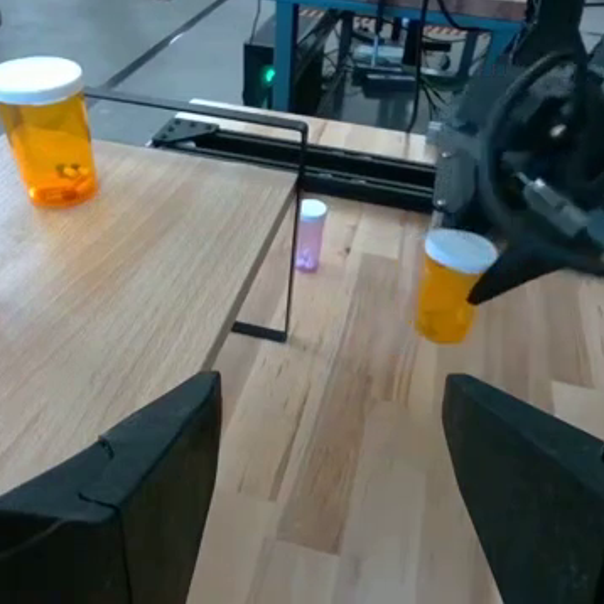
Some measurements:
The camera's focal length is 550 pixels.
[request] Going by the picture, should the white cap near (29, 81) be shifted left or right to make it less off-centre?
[reply] right
[request] If this photo were mirrored horizontally, on which side of the gripper would the white cap near (29, 81) appear, right or left?
[reply] right
